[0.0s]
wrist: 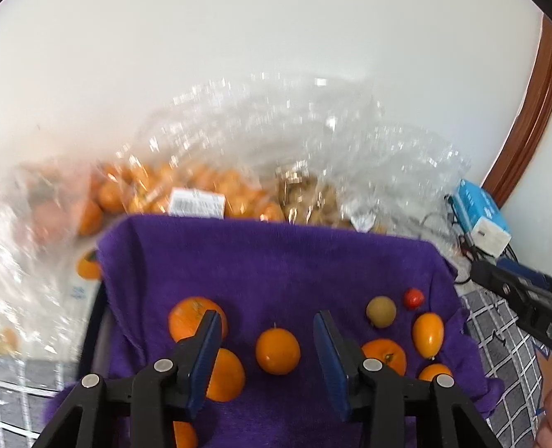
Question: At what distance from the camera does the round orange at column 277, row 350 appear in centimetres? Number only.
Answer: 15.0

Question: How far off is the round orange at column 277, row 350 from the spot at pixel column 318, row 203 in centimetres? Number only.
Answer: 15.9

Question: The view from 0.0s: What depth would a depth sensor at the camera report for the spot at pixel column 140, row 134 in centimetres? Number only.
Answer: 22.1

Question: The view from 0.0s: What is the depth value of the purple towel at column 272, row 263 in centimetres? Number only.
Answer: 22.9

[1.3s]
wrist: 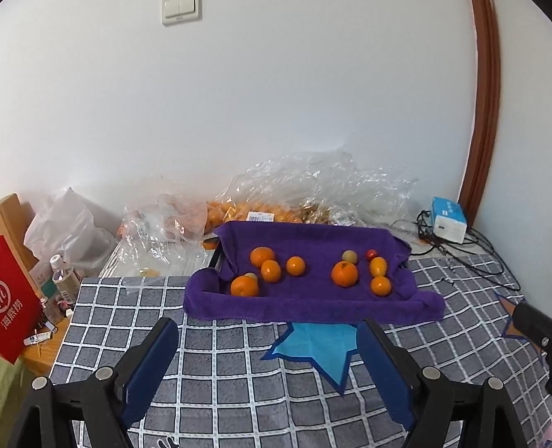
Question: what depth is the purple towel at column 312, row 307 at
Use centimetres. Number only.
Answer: 32.0

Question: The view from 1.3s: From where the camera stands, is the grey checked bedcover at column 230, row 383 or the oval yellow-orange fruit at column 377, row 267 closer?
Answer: grey checked bedcover

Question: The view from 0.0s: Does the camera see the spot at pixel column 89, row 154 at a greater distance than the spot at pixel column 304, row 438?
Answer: Yes.

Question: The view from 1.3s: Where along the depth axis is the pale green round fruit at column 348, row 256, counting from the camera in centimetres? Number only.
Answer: 42.8

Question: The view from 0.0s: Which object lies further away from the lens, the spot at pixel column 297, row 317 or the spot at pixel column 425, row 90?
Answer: spot at pixel column 425, row 90

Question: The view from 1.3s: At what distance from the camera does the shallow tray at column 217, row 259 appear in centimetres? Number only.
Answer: 42.0

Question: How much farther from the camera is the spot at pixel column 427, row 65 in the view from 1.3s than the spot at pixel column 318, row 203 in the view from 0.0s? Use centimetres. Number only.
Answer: 21.3

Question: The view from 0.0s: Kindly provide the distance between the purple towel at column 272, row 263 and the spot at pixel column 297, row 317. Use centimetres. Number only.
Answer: 5.5

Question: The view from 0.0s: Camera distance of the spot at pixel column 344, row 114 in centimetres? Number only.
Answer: 28.9

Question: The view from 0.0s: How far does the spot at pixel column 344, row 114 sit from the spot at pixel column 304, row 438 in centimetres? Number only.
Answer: 33.2

